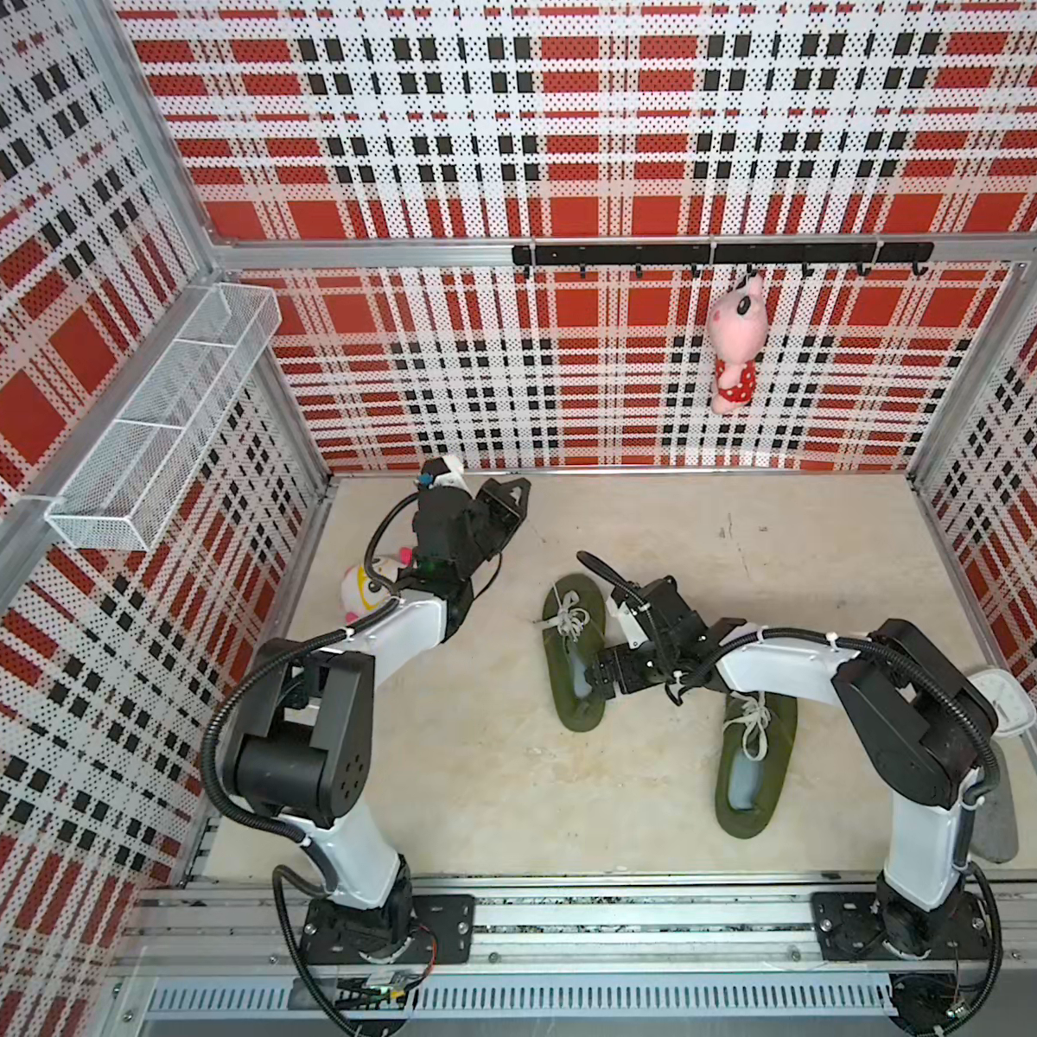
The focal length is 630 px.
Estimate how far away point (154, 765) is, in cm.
80.8
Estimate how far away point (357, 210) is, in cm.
88.5
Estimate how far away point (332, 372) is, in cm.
110.0
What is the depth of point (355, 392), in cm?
113.7
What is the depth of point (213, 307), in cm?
89.3
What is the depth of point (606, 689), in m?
0.86
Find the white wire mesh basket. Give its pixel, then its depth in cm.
(117, 500), 69.3 cm
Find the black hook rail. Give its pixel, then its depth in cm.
(805, 257), 91.6 cm
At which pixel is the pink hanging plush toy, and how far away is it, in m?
(737, 311), 0.918 m
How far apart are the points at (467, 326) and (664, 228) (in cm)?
34.7
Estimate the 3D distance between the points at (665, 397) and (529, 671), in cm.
55.4
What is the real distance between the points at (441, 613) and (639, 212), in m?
0.62
